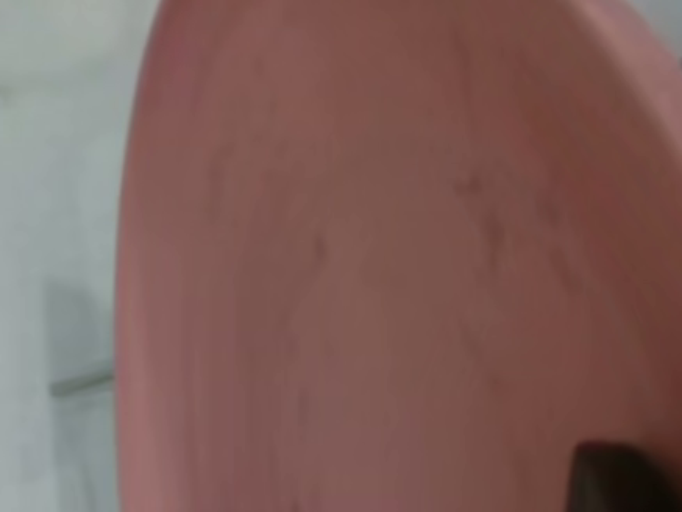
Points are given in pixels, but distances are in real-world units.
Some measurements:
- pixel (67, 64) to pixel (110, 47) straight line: 2 centimeters
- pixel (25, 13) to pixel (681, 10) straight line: 37 centimeters
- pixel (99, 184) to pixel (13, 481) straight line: 13 centimeters
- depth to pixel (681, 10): 57 centimeters
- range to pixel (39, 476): 36 centimeters
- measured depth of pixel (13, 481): 35 centimeters
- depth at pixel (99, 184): 41 centimeters
